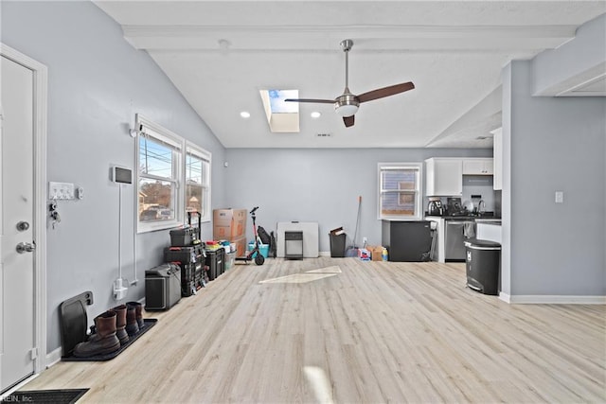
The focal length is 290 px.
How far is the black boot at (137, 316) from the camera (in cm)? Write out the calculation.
Edge pixels: (133, 301), (140, 329)
Physical size: about 25.4 cm
Apparent size = sqrt((140 - 133)^2 + (329 - 301)^2) = 29 px
Depth = focal length * physical size / apparent size = 290 * 25.4 / 29 = 254.0 cm
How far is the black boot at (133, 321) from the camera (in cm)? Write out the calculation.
Edge pixels: (129, 302), (133, 335)
Physical size: about 28.4 cm
Apparent size = sqrt((133 - 129)^2 + (335 - 302)^2) = 33 px
Depth = focal length * physical size / apparent size = 290 * 28.4 / 33 = 249.6 cm
